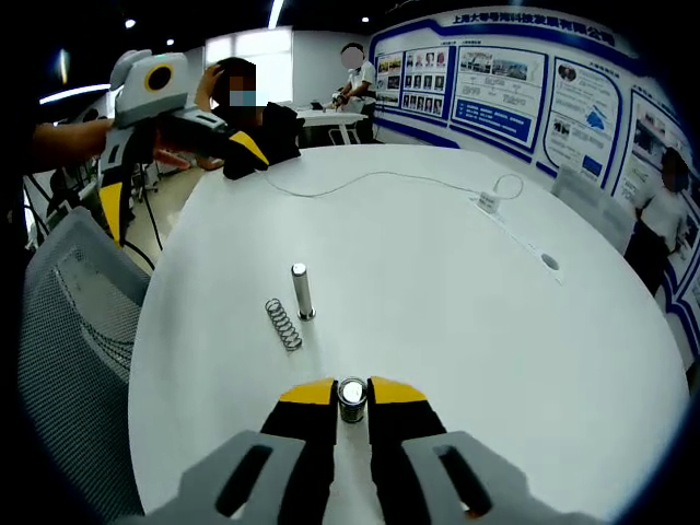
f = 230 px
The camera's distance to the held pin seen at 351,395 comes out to 10.7 centimetres.
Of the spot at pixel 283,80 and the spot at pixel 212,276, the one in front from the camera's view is the spot at pixel 212,276.
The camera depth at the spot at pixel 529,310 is 21.7 centimetres.
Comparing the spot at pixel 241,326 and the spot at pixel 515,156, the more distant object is the spot at pixel 515,156.
